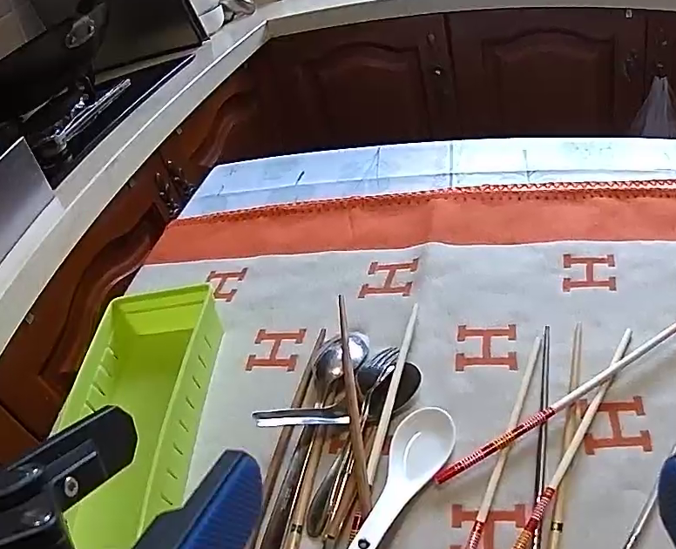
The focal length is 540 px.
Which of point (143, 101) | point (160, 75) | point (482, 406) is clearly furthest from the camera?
point (160, 75)

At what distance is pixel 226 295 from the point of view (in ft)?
1.670

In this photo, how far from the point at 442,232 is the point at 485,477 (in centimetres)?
24.8

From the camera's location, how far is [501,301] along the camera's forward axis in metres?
0.411

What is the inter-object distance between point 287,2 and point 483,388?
3.242ft

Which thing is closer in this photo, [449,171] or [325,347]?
[325,347]

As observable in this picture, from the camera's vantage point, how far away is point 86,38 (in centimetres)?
70.1

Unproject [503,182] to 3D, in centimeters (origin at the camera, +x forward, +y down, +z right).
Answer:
(53.5, -9.8, 17.1)

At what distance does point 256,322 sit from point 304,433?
0.133 meters

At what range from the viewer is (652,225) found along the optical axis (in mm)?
429

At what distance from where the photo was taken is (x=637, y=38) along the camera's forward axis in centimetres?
76.8

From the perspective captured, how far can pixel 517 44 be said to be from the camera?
33.71 inches

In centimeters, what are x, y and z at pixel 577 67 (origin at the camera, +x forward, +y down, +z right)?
(84.6, -38.7, 41.5)

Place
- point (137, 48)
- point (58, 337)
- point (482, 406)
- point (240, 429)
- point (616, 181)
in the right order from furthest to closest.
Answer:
1. point (137, 48)
2. point (58, 337)
3. point (616, 181)
4. point (240, 429)
5. point (482, 406)

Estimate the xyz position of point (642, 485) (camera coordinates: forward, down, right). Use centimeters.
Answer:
(26.7, 13.0, 18.1)

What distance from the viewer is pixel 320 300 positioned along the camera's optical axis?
46.9cm

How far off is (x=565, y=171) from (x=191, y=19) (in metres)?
0.740

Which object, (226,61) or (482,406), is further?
(226,61)

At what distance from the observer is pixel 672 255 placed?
0.395m

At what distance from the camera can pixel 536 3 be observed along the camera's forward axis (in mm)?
789

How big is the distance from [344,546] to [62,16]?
1.171m

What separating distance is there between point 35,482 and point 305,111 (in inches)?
40.92
